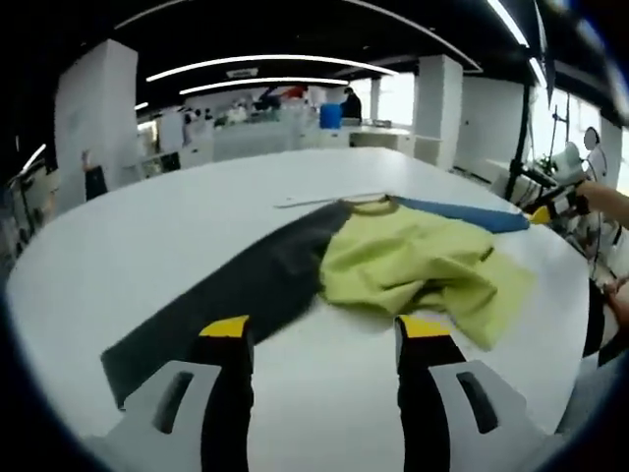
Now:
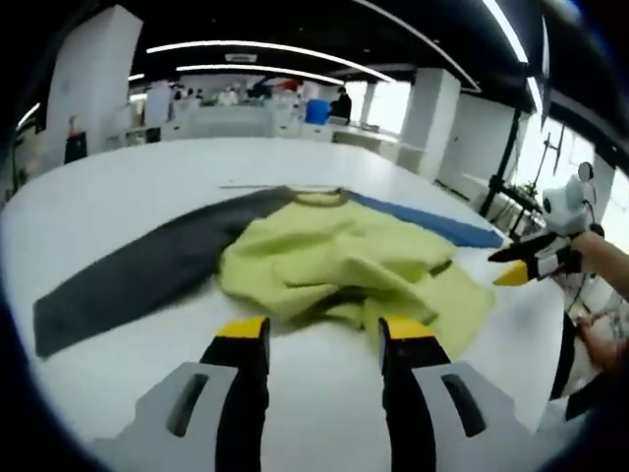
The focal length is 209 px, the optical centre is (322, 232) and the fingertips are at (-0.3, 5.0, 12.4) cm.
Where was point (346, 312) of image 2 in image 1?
[432, 300]
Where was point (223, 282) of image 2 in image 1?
[328, 294]
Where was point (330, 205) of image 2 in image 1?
[385, 212]
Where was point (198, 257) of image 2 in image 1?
[297, 275]
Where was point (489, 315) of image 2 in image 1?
[532, 288]
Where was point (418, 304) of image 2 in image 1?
[483, 286]
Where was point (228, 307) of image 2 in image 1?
[336, 314]
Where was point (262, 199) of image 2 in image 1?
[333, 214]
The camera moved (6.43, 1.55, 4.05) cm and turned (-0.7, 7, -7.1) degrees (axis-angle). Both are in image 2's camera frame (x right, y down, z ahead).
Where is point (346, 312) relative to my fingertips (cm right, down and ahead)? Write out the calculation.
In image 1: (432, 300)
Lens distortion: too large to triangulate
Depth ≈ 16.3 cm
Right of the camera ≈ 2.0 cm
Down from the camera ≈ 6.6 cm
From the fingertips = (right, down, depth) - fingertips = (2.0, 6.6, 16.3) - (-0.3, 5.0, 12.4) = (2.3, 1.6, 3.9) cm
Would closing now pinch that exact spot? no
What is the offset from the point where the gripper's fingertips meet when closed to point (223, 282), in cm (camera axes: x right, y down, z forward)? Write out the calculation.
In image 1: (328, 294)
Lens distortion: too large to triangulate
Depth ≈ 17.2 cm
Right of the camera ≈ -9.1 cm
Down from the camera ≈ 4.6 cm
From the fingertips = (right, down, depth) - fingertips = (-9.1, 4.6, 17.2) - (-0.3, 5.0, 12.4) = (-8.8, -0.4, 4.8) cm
Would closing now pinch that exact spot? no
